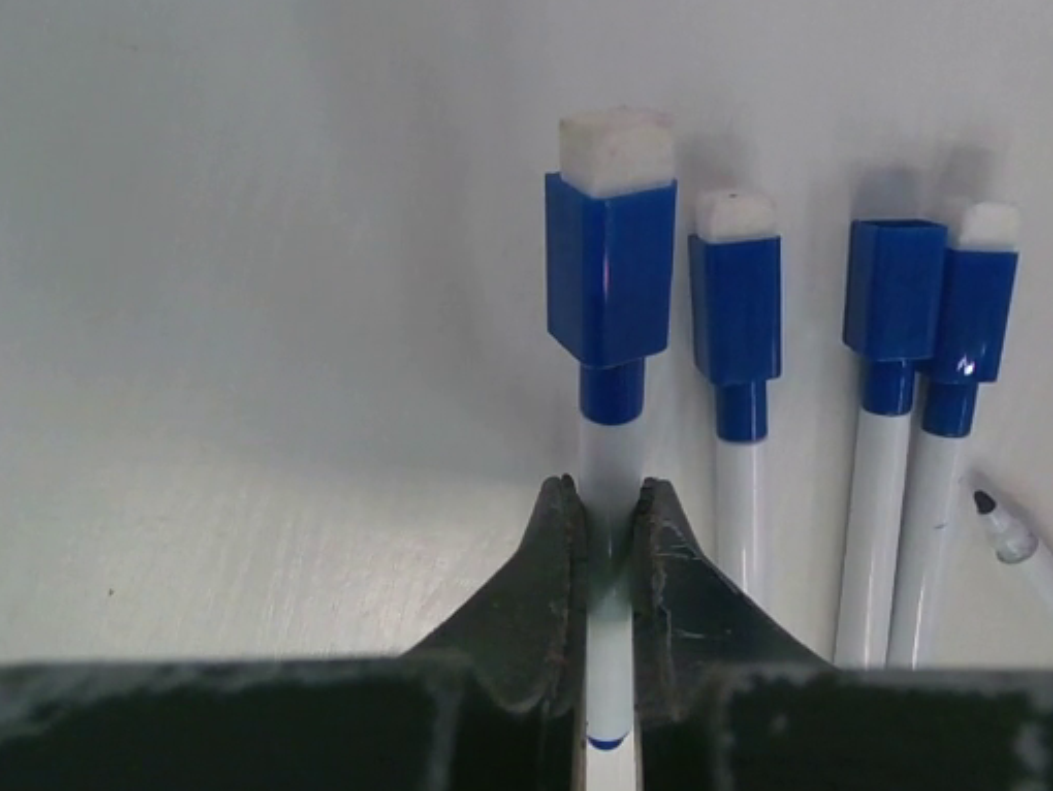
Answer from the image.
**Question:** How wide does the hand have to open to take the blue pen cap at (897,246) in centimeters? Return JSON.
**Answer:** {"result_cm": 1.5}

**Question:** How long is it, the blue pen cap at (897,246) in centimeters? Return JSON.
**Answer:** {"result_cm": 3.3}

